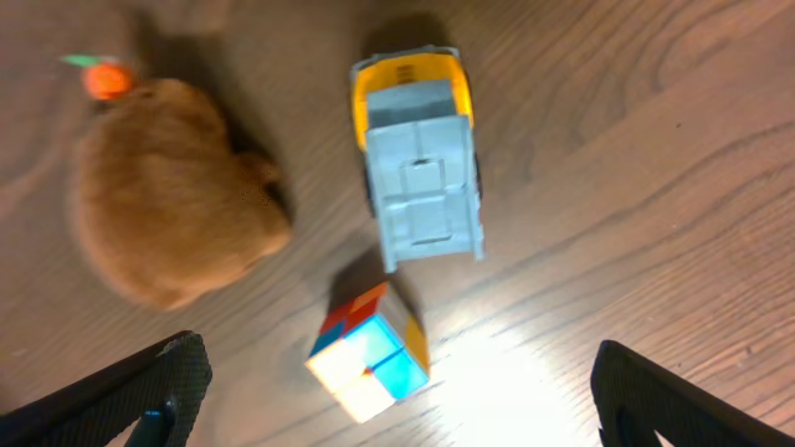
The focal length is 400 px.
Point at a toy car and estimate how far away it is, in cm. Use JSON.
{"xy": [413, 101], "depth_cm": 17.1}
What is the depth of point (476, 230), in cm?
18.5
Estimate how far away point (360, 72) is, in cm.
19.9
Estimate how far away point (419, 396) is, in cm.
27.8
